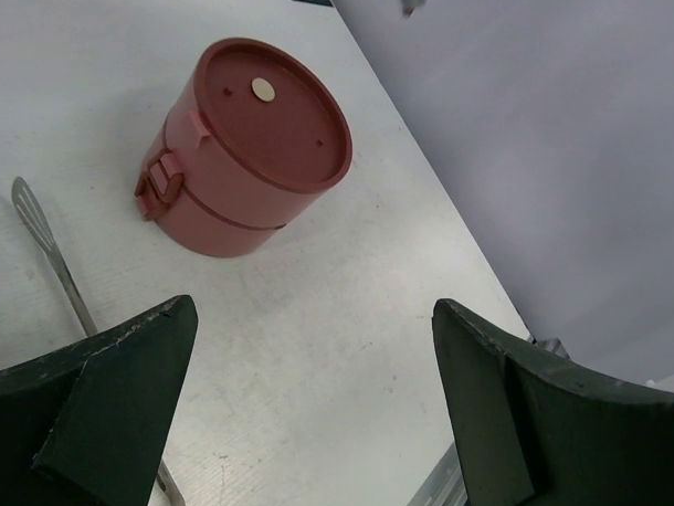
[request] Do you think point (65, 386) or point (371, 438) is closer to the camera?
[reply] Point (65, 386)
[request] Does point (3, 274) or point (319, 233) sit farther from the camera?
[reply] Point (319, 233)
[request] What's the depth to point (108, 371)? No need to be exact.
[reply] 0.09 meters
[request] Which one is closer up, point (21, 20) or point (639, 7)?
[reply] Point (21, 20)
[request] Kindly provide the distance between point (3, 274) and point (371, 438). No need to be exact.
[reply] 0.36 meters
[request] how far point (21, 20) from point (319, 233)
No need to be exact.
[reply] 0.35 meters
[request] How far off is point (65, 386) from point (639, 7)? No need to be exact.
[reply] 0.74 meters
